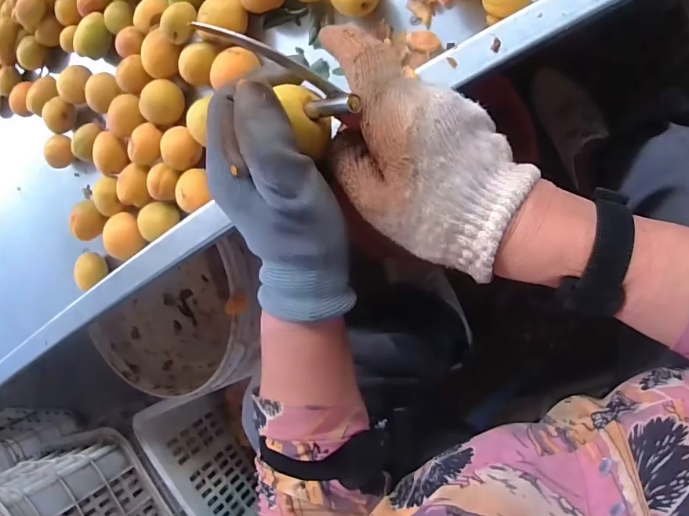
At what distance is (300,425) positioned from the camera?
26.8 cm

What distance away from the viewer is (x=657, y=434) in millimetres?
195

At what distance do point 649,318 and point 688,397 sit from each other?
2.06 inches

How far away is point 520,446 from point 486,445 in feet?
0.08

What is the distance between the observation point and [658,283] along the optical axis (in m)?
0.20

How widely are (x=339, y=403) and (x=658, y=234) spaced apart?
20.2 centimetres

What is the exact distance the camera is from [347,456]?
0.29 meters

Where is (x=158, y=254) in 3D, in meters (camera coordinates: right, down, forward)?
(-0.156, 0.000, 0.385)

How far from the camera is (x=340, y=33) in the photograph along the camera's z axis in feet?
0.74

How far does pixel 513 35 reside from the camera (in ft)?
0.89

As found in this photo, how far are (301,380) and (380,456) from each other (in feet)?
0.31

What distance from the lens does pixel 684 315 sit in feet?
0.66

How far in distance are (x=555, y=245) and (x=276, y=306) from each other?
0.15m

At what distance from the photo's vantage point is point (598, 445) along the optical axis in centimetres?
22.7

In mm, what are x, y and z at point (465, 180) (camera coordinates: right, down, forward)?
(57, -36, 219)

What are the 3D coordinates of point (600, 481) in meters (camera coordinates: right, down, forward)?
(0.129, 0.122, 0.208)

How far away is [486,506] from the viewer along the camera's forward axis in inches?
8.81
